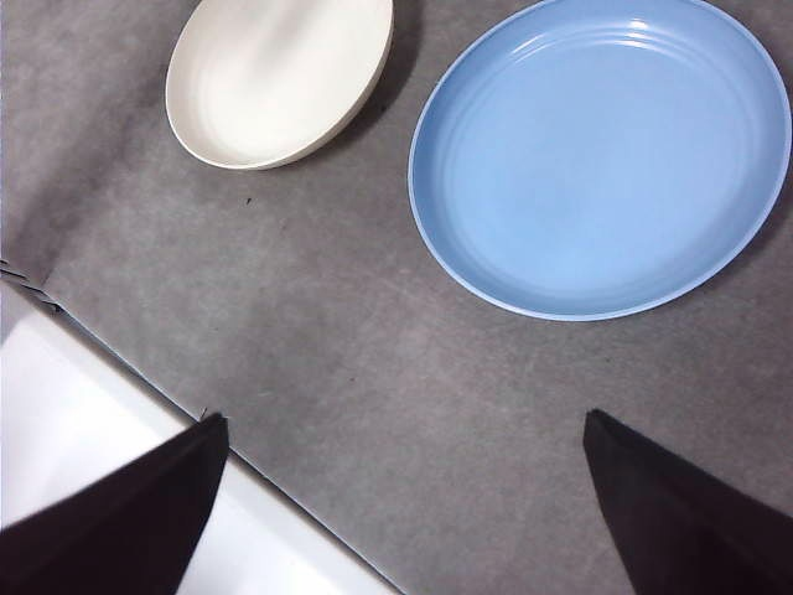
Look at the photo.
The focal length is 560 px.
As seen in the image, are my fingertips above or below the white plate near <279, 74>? below
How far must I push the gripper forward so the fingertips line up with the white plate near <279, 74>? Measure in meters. 0.369
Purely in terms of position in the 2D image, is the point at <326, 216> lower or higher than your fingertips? higher
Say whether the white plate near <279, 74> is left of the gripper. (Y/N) Y
